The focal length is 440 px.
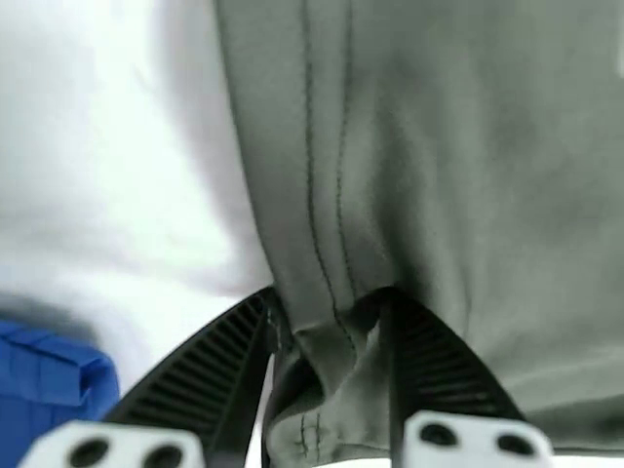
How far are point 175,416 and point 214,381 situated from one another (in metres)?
0.011

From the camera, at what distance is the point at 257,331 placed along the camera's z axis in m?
0.108

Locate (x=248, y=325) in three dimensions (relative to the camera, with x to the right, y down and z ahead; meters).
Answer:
(-0.016, 0.023, 0.110)

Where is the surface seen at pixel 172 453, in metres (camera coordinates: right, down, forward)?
(-0.023, 0.036, 0.073)

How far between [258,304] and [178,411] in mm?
41

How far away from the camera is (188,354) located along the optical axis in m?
0.097

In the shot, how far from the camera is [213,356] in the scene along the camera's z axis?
98mm

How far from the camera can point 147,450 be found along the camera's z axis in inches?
2.78

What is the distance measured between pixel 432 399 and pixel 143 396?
0.055 m

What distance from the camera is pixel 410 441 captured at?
0.073 meters

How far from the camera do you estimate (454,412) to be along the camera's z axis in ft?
0.262

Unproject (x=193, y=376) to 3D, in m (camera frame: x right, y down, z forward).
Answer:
(-0.025, 0.030, 0.092)

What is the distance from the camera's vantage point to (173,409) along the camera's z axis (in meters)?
0.084

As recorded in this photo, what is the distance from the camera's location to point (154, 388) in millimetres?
88

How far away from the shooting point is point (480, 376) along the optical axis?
0.087m
